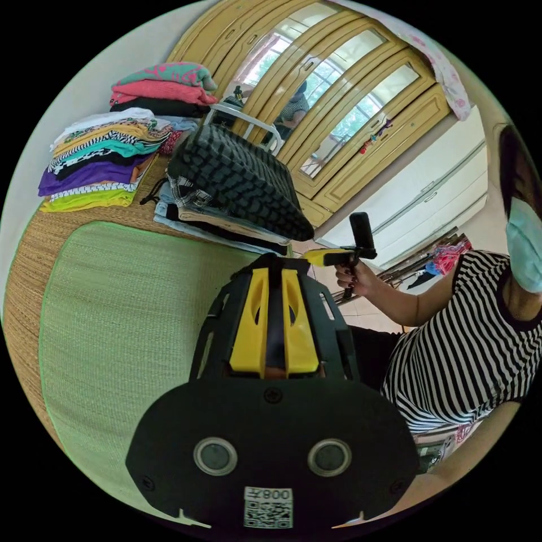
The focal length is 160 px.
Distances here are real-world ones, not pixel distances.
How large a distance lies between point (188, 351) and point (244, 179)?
1.211 ft

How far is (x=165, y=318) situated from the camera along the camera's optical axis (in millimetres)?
270

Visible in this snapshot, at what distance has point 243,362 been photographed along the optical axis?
0.211ft

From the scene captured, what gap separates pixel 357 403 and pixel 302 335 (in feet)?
0.133

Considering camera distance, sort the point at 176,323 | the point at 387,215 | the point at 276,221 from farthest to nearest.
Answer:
the point at 387,215 → the point at 276,221 → the point at 176,323

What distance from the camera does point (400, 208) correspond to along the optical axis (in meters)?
1.509

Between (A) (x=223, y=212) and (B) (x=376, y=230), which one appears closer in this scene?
(A) (x=223, y=212)

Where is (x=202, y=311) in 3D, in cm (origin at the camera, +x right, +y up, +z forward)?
(-15.5, -7.3, 31.8)

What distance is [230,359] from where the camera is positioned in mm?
65

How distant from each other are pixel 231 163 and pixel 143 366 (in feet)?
1.390

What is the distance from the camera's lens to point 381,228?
187.4cm

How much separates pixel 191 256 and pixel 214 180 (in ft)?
0.621

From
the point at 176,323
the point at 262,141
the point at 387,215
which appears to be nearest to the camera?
the point at 176,323

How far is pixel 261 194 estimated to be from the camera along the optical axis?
1.131ft

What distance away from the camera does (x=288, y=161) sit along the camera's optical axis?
1.158 metres

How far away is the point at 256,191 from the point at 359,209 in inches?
68.03

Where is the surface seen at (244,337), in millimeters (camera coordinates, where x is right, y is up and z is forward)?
(-15, -29, 74)

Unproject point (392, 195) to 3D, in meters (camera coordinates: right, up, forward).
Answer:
(1.311, 0.921, 1.355)

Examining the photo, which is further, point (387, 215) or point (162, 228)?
point (387, 215)

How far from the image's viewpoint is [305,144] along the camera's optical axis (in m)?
1.011

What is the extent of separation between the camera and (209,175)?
0.898 feet

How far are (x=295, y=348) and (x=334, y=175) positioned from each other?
1.662 metres
